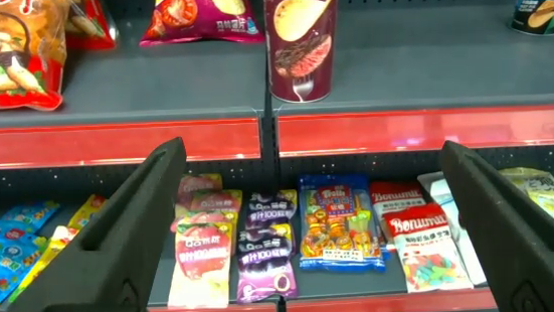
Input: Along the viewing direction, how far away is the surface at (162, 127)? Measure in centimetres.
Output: 32 cm
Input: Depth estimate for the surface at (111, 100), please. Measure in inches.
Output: 14 in
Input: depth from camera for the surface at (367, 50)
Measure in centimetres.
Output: 42 cm
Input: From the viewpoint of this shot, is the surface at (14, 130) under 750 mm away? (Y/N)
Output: Y
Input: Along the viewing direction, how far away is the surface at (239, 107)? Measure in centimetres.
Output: 32 cm
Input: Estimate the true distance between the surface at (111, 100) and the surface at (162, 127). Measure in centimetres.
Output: 8 cm
